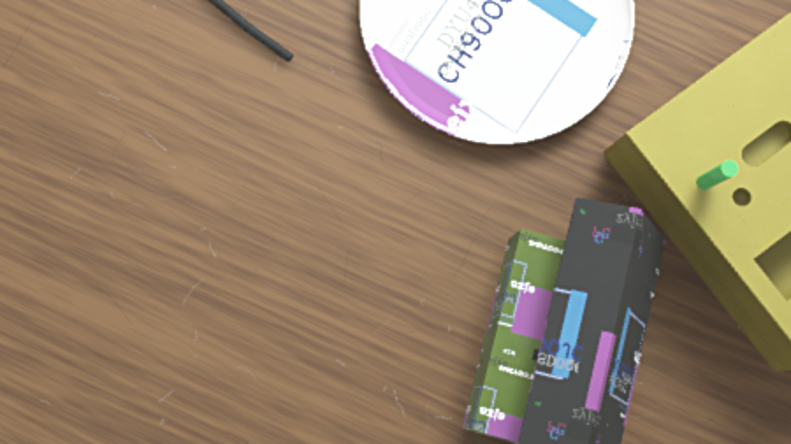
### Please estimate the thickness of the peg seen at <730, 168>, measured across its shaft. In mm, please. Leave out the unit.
9

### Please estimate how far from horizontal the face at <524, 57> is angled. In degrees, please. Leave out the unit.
0

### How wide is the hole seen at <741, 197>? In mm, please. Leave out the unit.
11

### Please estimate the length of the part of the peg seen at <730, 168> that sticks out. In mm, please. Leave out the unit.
48

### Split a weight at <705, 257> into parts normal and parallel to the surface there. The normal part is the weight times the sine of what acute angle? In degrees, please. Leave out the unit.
0

